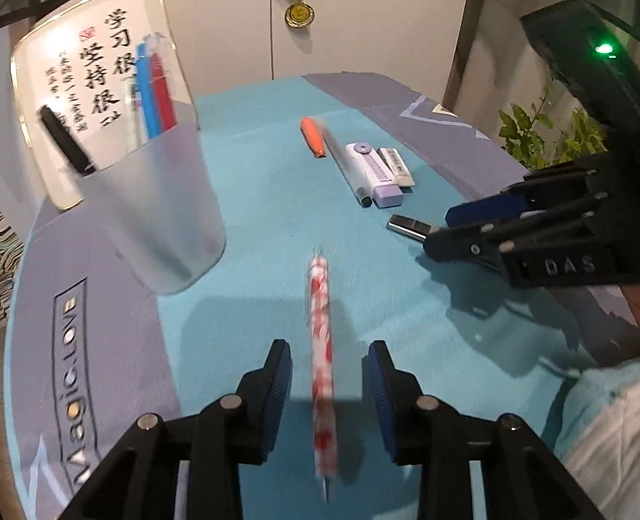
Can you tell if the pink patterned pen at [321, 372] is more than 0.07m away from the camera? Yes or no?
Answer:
yes
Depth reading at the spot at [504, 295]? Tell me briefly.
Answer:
0.160m or so.
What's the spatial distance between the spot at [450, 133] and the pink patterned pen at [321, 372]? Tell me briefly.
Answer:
Around 0.317m.
